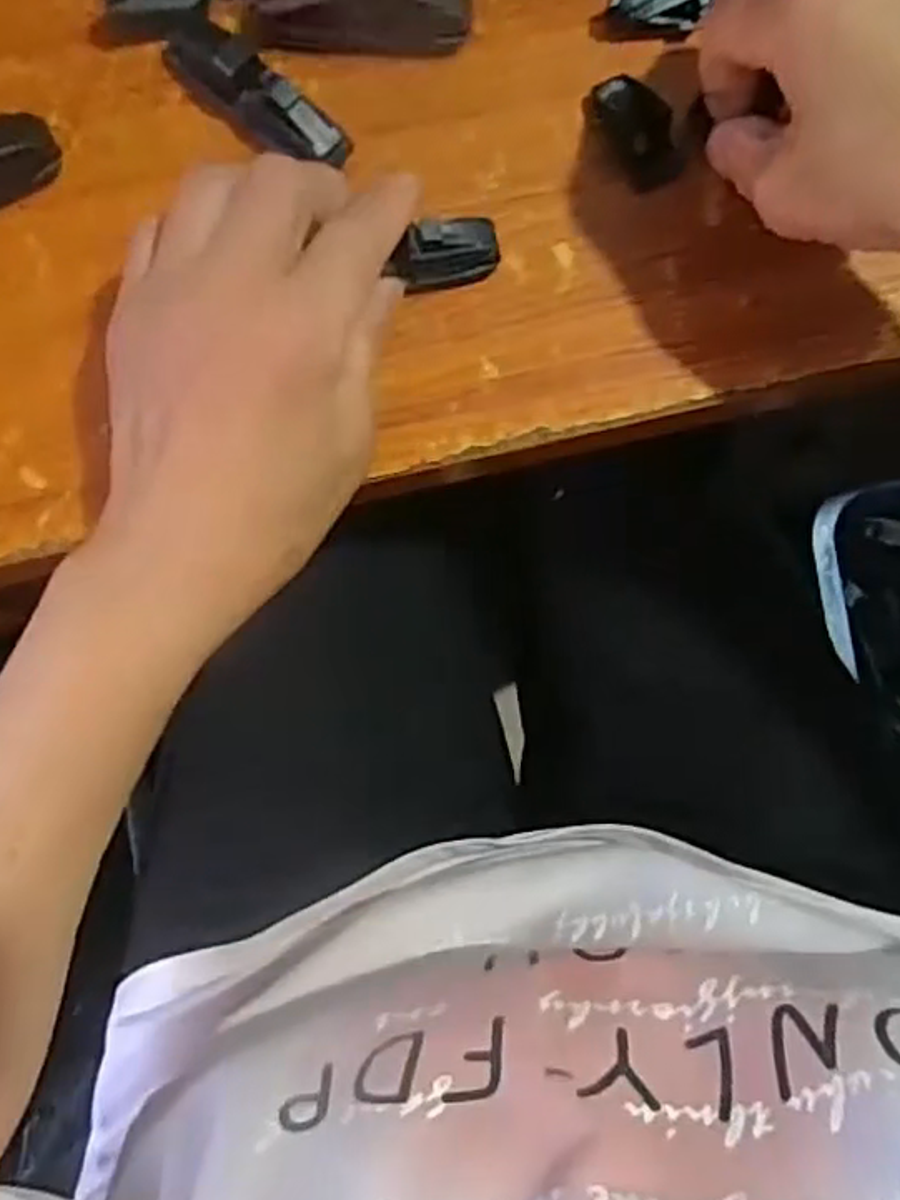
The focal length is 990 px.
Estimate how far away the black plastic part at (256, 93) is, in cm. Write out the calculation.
Edges: (170, 31), (339, 168)
True size ≈ 7.4 cm
Size in pixels = sqrt((339 - 170)^2 + (168 - 31)^2) = 218 px
Distance from the camera = focal length * true size / size in pixels = 990 * 7.4 / 218 = 33.6 cm
